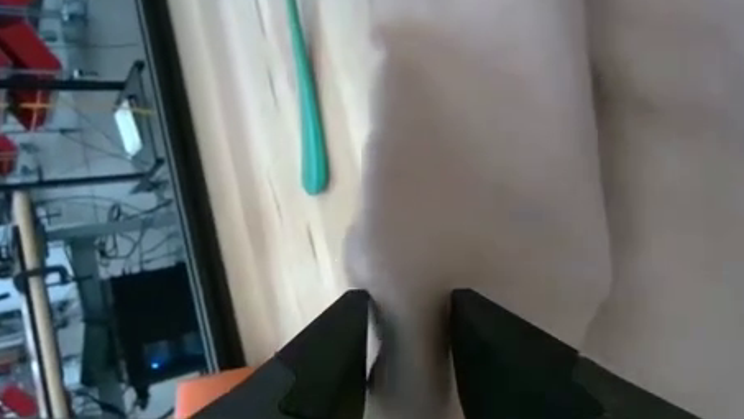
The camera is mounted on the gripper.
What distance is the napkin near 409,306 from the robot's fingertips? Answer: 0.002 metres
